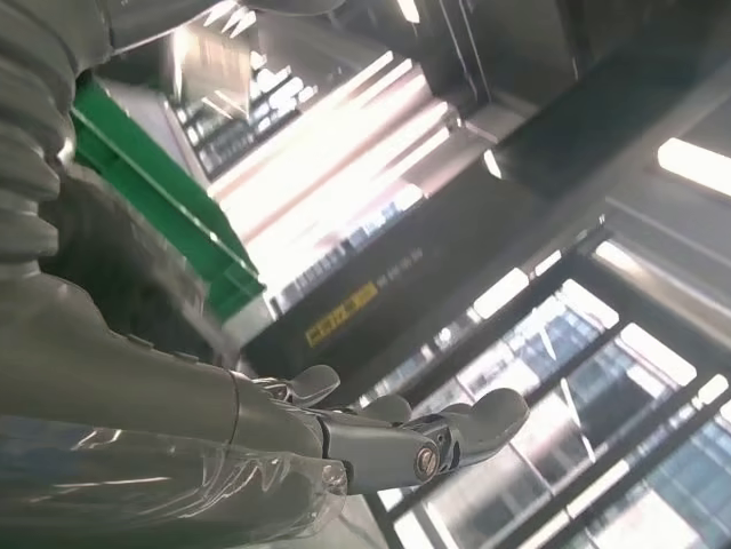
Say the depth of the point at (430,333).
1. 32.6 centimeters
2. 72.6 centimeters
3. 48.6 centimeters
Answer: 3
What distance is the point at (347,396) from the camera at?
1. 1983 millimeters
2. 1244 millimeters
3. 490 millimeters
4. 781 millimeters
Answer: 3
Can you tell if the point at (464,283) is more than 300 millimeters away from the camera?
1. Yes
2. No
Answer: 1
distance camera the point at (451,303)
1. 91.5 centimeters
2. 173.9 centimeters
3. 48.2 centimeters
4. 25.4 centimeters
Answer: 3
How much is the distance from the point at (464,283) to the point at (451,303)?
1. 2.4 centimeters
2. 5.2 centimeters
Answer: 1
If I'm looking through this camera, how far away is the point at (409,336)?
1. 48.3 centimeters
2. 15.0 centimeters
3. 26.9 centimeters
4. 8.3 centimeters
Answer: 1
